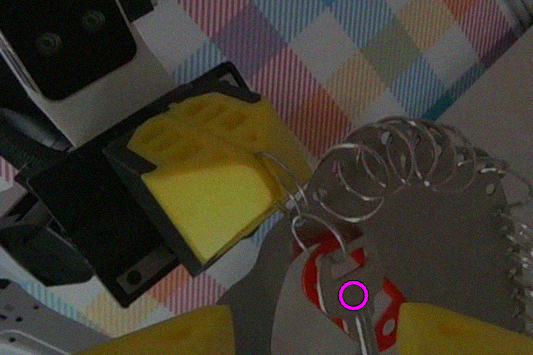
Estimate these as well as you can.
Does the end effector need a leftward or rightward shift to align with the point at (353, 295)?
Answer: right
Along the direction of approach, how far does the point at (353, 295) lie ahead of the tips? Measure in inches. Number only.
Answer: 1.9
